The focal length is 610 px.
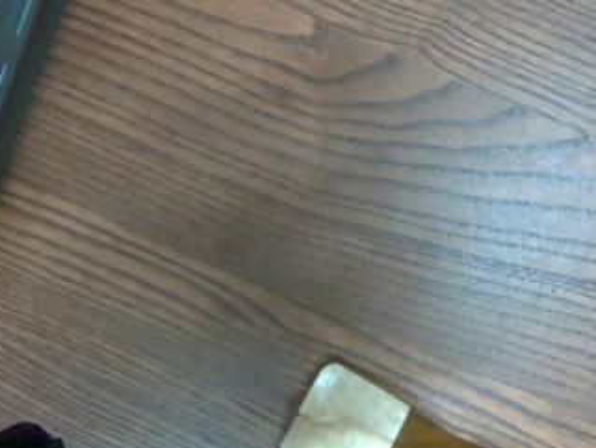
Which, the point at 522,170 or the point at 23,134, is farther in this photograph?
the point at 23,134

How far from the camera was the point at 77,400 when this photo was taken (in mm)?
292

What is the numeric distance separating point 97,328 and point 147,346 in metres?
0.03

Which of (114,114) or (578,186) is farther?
(114,114)

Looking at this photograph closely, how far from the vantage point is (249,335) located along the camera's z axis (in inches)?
11.04

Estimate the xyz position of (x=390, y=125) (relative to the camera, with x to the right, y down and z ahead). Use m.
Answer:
(0.042, -0.044, 0.270)

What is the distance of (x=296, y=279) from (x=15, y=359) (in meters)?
0.14

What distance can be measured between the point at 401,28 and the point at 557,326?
15.1cm

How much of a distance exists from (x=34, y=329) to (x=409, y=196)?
18.7 cm

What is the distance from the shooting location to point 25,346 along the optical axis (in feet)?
0.96

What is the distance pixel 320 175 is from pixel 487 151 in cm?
7.6

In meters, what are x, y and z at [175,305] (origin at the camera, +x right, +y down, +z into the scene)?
(-0.056, 0.038, 0.284)

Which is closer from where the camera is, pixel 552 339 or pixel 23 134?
pixel 552 339

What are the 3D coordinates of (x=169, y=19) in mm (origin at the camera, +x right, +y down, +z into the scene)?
(-57, -91, 279)

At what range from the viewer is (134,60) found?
0.28 metres

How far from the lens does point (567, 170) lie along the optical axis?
0.26 meters

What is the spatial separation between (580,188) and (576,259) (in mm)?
32

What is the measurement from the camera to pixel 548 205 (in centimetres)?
26.2

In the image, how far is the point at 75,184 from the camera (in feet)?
0.94

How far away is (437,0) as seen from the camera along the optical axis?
0.871 feet

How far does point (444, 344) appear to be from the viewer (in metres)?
0.27
